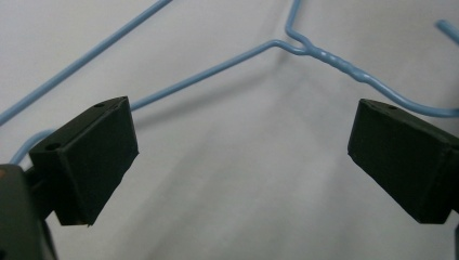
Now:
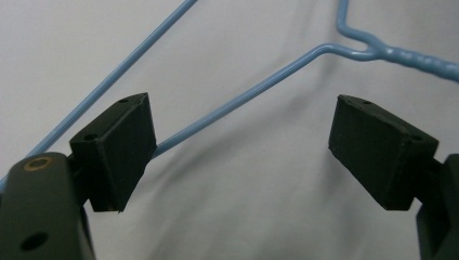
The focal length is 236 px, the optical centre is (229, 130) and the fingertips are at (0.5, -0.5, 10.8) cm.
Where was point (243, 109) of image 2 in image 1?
[211, 81]
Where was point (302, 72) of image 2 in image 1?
[260, 58]
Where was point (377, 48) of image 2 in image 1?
[307, 47]
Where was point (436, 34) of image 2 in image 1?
[364, 41]
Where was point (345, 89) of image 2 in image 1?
[295, 74]
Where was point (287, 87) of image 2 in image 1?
[248, 68]
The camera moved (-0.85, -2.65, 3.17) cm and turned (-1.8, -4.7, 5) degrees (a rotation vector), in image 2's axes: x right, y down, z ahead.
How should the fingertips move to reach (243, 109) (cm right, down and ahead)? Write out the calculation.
Same point in image 1: (211, 81)
Lens distortion: small
Without the rotation = (211, 81) rotated by (1.8, 4.7, -5) degrees = (226, 74)
Shift in y = 74 - 109 = -35 px
Pixels from centre = 74 - 130 = -56 px
Depth = (focal length * move down - pixels from centre * move ahead) / shift = (236 * (-2.65) - (-56) * 3.17) / (-35) = (-625.4 - (-177.52)) / (-35) = -447.88 / (-35) = 12.8 cm
Right of the camera = (x - centre x) * depth / focal length = (243 - 229) * 12.8 / 236 = 0.8 cm
Down from the camera = (y - centre y) * depth / focal length = (109 - 130) * 12.8 / 236 = -1.1 cm
Offset = (right, down, depth) - fingertips = (0.8, -1.1, 12.8) - (0.5, -0.5, 10.8) = (0.3, -0.6, 2.0) cm
Would the fingertips close on that exact spot? no
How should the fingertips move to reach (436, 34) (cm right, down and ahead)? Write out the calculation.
Same point in image 1: (364, 41)
Lens distortion: small
Without the rotation = (364, 41) rotated by (1.8, 4.7, -5) degrees = (384, 14)
Shift in x = 384 - 436 = -52 px
Pixels from centre = 384 - 229 = 155 px
Depth = (focal length * move right - pixels from centre * move ahead) / shift = (236 * (-0.85) - 155 * 3.17) / (-52) = (-200.6 - 491.35) / (-52) = -691.95 / (-52) = 13.3 cm
Right of the camera: about 11.8 cm
Down from the camera: about -5.5 cm
Offset = (right, down, depth) - fingertips = (11.8, -5.5, 13.3) - (0.5, -0.5, 10.8) = (11.3, -5.0, 2.5) cm
Would the fingertips close on that exact spot? no
